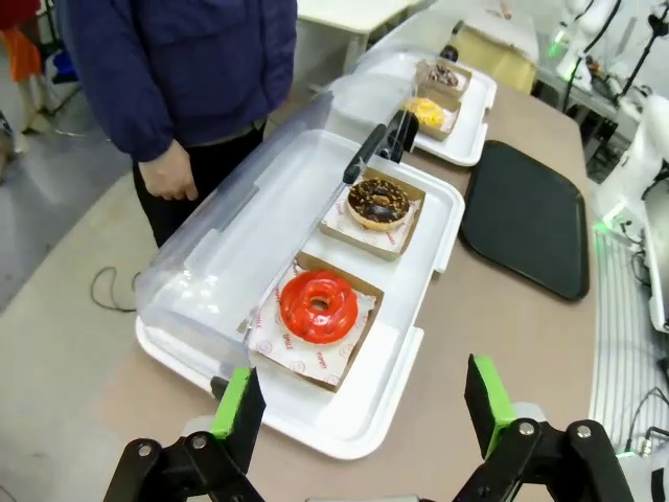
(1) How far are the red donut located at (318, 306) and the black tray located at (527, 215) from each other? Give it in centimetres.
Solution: 44.7
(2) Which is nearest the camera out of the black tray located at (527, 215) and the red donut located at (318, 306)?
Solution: red donut
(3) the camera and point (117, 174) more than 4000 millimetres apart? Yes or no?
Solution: No
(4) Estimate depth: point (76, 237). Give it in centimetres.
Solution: 144.6
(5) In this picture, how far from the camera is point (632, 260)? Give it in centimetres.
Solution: 83.2
